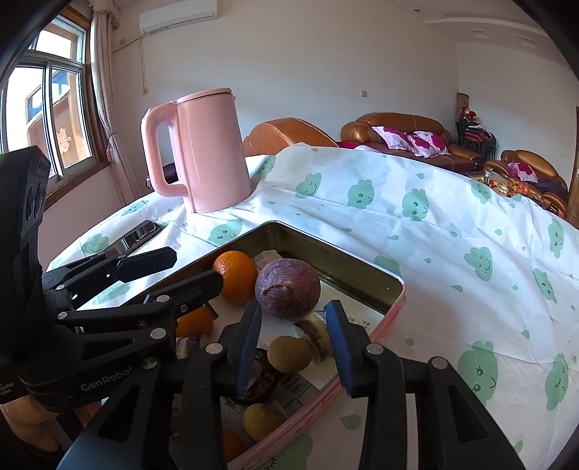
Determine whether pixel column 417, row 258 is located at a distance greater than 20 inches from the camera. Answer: nope
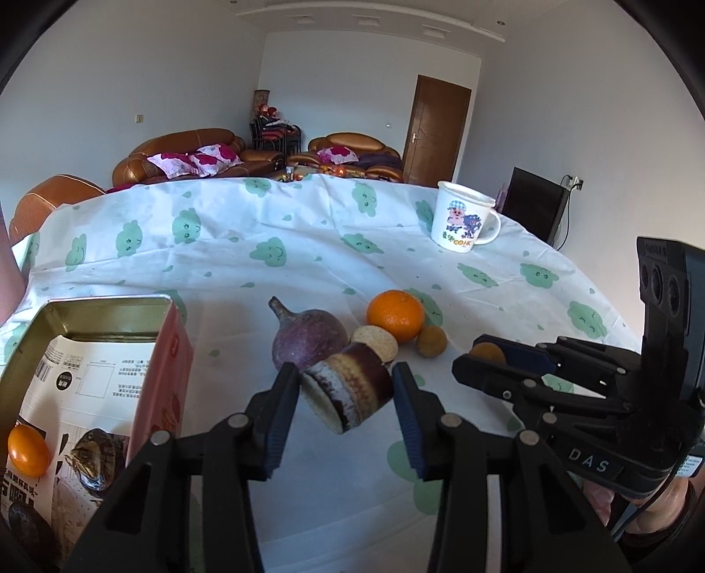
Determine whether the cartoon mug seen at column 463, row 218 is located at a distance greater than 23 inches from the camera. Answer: nope
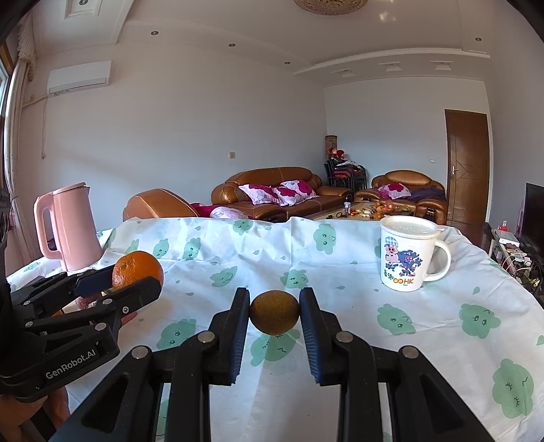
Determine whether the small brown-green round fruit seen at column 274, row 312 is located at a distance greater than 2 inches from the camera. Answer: yep
